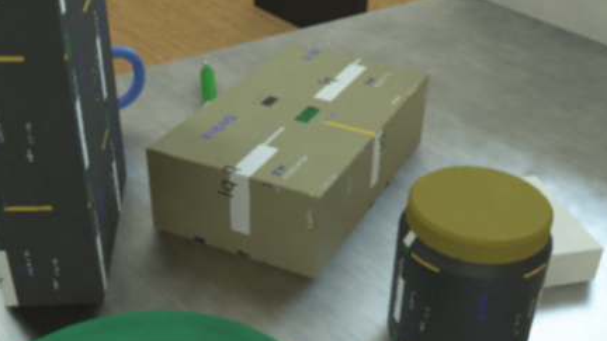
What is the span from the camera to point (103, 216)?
0.501 m

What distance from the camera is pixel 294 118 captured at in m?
0.571

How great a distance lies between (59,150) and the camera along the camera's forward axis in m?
0.432

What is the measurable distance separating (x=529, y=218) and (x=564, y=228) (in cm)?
13.3

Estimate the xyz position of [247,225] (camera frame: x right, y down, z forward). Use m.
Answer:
(-0.036, 0.036, 0.519)

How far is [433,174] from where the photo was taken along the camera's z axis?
0.443 meters

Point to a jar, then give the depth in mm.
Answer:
(468, 271), 397 mm

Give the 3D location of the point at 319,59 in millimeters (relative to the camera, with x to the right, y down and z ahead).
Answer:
(14, -92, 665)

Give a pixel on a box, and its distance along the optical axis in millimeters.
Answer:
(30, 79), 411 millimeters

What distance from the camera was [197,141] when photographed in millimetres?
538

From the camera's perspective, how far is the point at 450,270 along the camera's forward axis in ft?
1.310

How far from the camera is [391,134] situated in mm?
590

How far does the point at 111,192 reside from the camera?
54.0 centimetres
